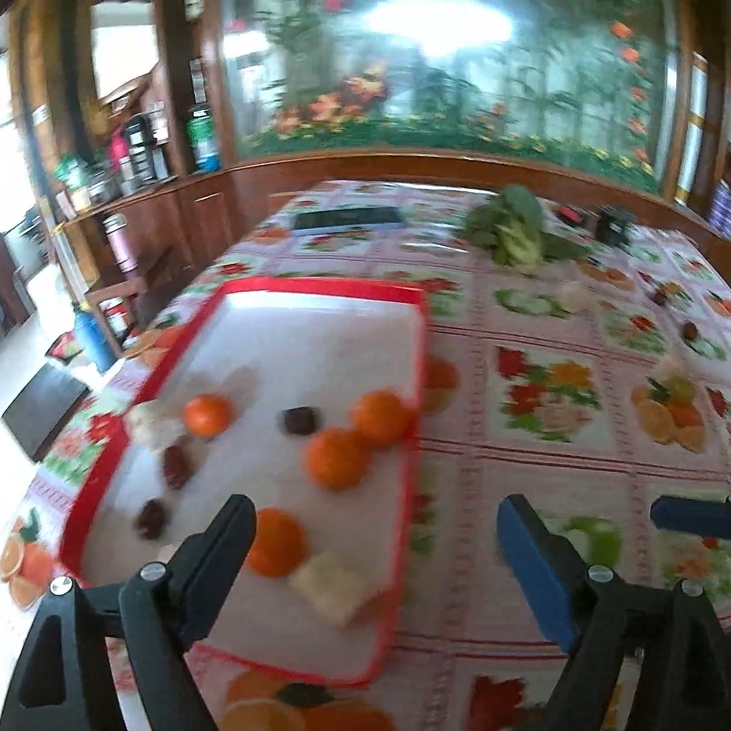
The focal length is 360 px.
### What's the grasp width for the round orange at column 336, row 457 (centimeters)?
3.7 centimeters

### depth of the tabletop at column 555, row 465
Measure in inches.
8.4 inches

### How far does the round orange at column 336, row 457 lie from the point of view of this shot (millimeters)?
192 millimeters

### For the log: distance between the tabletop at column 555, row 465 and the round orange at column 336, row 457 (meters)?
0.143 meters

